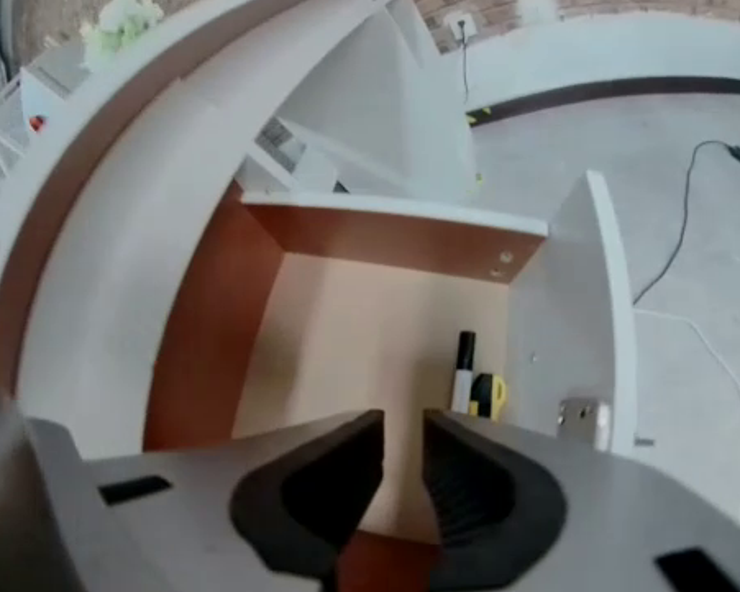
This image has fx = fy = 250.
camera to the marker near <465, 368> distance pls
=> 20.4 cm
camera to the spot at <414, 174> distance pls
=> 78.1 cm
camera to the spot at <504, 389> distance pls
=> 19.4 cm
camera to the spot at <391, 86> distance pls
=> 51.4 cm
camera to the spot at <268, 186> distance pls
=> 20.1 cm
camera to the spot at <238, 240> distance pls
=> 22.3 cm
